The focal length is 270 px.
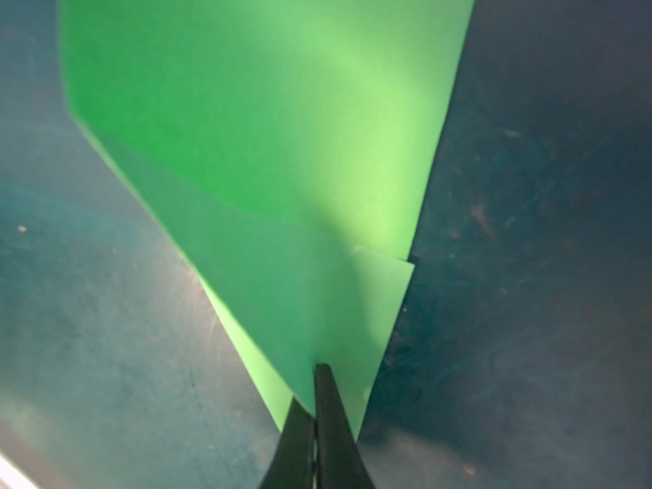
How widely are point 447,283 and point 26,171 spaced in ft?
0.572

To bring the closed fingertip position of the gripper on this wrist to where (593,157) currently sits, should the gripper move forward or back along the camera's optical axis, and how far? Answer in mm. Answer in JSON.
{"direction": "back", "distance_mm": 19}

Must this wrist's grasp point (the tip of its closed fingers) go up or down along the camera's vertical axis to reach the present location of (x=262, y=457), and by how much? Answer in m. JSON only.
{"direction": "down", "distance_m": 0.032}

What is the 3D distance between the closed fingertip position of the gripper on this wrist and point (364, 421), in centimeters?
2.5

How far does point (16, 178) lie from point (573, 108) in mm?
207

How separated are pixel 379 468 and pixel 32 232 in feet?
0.555

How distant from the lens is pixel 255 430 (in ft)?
0.358

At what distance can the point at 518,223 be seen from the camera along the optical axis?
0.273 ft

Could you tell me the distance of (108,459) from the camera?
125 mm

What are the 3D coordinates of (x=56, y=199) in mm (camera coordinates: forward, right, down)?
(109, -115, -18)

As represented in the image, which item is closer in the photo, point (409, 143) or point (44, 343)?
point (409, 143)

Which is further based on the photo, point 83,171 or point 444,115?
point 83,171

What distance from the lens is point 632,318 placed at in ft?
0.272

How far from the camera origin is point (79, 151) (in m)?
0.104

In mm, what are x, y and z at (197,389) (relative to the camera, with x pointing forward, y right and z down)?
(111, -52, 55)

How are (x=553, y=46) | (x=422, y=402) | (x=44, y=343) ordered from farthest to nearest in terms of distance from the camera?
1. (x=44, y=343)
2. (x=422, y=402)
3. (x=553, y=46)

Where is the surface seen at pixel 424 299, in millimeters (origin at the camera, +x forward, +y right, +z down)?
(91, 31, 16)

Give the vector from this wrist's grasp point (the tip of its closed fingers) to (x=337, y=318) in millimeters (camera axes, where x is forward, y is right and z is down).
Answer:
(-2, 11, -22)

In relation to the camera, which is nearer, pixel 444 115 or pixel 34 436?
pixel 444 115

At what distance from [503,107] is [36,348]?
0.686 ft

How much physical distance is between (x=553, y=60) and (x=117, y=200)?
15.1 cm

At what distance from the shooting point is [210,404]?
0.111m

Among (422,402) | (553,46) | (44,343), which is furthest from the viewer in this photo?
(44,343)

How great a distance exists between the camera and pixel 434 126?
0.269 ft

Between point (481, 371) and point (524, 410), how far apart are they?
0.016 meters

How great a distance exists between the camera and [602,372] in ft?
0.284

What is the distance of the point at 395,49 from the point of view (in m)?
0.079
